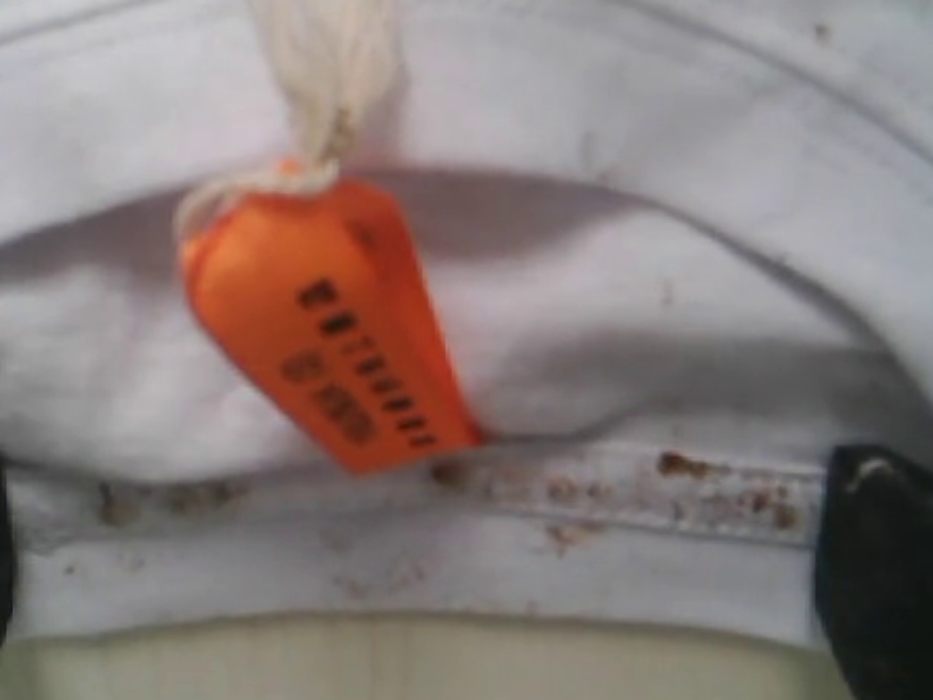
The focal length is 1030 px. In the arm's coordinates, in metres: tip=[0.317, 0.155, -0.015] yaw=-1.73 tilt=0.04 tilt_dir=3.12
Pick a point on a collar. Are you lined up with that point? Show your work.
Collar: at (433, 537)
Spot straight below the gripper: (422, 507)
Gap right in the image: about 0.001 m
Gap up in the image: about -0.006 m
Image right, in the arm's axes = (cos(yaw), sin(yaw)) = (cos(-1.73), sin(-1.73)) = (-0.159, -0.987)
Image up, in the arm's axes = (-sin(yaw), cos(yaw)) = (0.987, -0.159)
Move = gap right * image right + gap up * image up = 0.001 * (-0.159, -0.987) + (-0.006) * (0.987, -0.159) = (-0.006, 0.000) m
Target = tip + move = (0.317, 0.155) + (-0.006, 0.000) = (0.311, 0.155) m
Distance to move = sqrt((-0.006)^2 + 0.000^2) = 0.006 m
Lined up (within 0.02 m)? 0.006 < 0.02, so yes
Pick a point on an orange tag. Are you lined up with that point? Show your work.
Orange tag: at (318, 316)
Spot straight below the gripper: (422, 507)
Gap right in the image: about -0.011 m
Gap up in the image: about 0.035 m
Image right, in the arm's axes = (cos(yaw), sin(yaw)) = (cos(-1.73), sin(-1.73)) = (-0.159, -0.987)
Image up, in the arm's axes = (-sin(yaw), cos(yaw)) = (0.987, -0.159)
Move = gap right * image right + gap up * image up = -0.011 * (-0.159, -0.987) + 0.035 * (0.987, -0.159) = (0.036, 0.005) m
Target = tip + move = (0.317, 0.155) + (0.036, 0.005) = (0.353, 0.160) m
Distance to move = sqrt(0.036^2 + 0.005^2) = 0.036 m
Lined up (within 0.02 m)? 0.036 >= 0.02, so no
